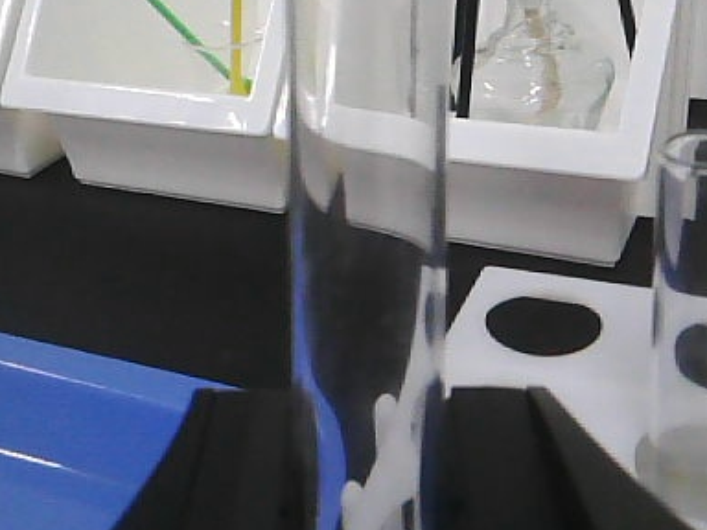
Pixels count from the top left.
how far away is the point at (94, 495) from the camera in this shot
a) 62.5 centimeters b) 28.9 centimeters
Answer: b
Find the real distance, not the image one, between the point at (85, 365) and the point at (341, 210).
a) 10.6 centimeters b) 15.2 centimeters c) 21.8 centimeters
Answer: c
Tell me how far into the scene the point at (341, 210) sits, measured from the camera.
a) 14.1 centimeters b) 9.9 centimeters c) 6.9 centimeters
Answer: b
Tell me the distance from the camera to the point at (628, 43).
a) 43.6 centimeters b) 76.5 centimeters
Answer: a
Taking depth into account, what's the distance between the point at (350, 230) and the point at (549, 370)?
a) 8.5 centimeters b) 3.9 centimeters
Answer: a
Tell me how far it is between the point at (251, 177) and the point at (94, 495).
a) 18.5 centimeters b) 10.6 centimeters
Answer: a
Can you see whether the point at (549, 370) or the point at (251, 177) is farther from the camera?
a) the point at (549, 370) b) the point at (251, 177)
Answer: b
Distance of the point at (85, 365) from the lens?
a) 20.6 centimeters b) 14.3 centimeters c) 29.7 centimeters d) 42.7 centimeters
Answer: c
